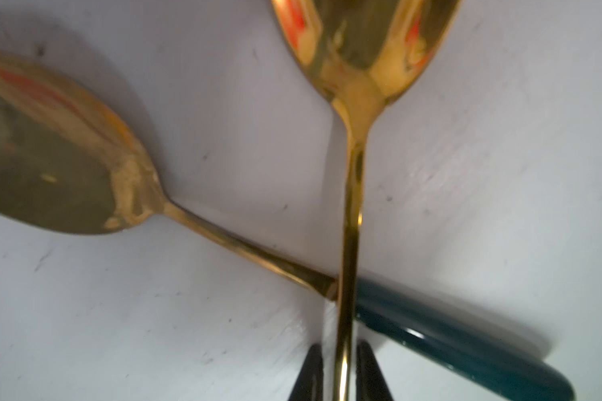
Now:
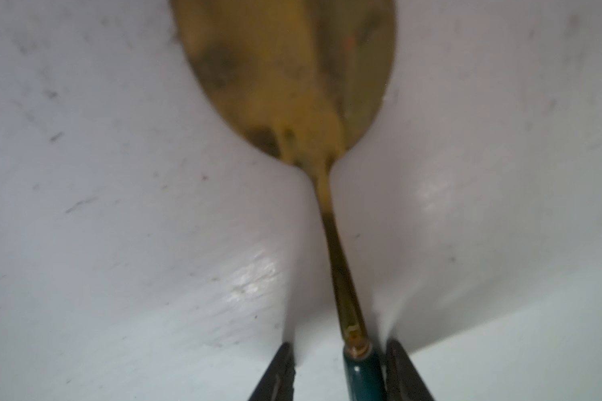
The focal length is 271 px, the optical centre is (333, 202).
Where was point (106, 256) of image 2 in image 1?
[76, 304]
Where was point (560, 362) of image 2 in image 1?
[561, 278]
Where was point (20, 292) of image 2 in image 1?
[24, 361]
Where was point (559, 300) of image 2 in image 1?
[521, 208]
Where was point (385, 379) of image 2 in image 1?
moved
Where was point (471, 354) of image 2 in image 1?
[456, 298]
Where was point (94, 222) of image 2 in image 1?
[53, 276]
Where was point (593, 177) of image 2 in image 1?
[484, 62]
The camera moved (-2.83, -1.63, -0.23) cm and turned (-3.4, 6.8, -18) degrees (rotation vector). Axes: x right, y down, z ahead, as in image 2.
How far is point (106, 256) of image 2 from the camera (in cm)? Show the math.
Same point in image 1: (76, 304)
Lens distortion: small, but non-square pixels can throw off triangulation
Depth by eye ≈ 7.4 cm
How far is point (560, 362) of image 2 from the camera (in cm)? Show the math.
Same point in image 1: (561, 278)
Lens distortion: small, but non-square pixels can throw off triangulation
Depth by eye ≈ 9.3 cm
